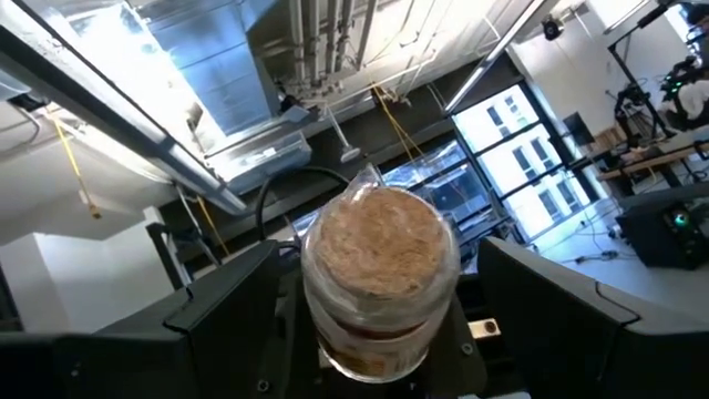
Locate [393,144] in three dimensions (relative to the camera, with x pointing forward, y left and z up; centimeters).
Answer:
(499.1, -56.9, 72.4)

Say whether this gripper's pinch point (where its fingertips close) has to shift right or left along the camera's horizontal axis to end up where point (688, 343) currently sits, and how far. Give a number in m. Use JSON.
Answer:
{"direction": "right", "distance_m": 0.036}

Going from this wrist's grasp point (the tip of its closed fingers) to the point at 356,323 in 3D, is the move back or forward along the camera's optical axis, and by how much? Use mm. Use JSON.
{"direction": "back", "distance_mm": 22}

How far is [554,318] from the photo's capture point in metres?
0.073

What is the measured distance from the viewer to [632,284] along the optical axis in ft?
9.347

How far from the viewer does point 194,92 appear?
2.234m

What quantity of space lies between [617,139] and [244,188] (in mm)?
4063

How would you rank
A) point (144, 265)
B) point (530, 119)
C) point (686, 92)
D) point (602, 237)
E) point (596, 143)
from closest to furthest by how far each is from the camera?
1. point (686, 92)
2. point (596, 143)
3. point (602, 237)
4. point (144, 265)
5. point (530, 119)

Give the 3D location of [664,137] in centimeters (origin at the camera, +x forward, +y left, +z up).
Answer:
(294.0, -257.1, 48.7)

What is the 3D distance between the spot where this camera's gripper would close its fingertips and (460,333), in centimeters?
8.0

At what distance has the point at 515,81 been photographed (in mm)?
5214

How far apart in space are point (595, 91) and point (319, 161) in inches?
147.73

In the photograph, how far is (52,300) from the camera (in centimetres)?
338.1

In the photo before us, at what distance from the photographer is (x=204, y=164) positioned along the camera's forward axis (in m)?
3.196

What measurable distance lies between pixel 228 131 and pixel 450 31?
9.571 feet

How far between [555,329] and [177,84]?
3111 millimetres

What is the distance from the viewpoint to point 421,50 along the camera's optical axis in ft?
14.194

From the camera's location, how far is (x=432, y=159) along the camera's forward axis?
505.9 cm

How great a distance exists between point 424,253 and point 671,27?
476.3cm

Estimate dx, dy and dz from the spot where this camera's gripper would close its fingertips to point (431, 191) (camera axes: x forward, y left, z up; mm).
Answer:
(4839, -1070, 100)

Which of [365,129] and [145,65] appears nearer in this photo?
[145,65]

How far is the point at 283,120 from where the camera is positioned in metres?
3.319

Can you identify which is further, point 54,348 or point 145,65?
point 145,65

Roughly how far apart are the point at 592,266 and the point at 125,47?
422.0 cm

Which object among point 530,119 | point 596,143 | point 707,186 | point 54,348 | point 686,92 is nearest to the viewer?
point 54,348

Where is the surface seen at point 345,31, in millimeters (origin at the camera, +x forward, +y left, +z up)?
(2991, 63, 1376)

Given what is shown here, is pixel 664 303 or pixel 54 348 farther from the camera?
pixel 664 303
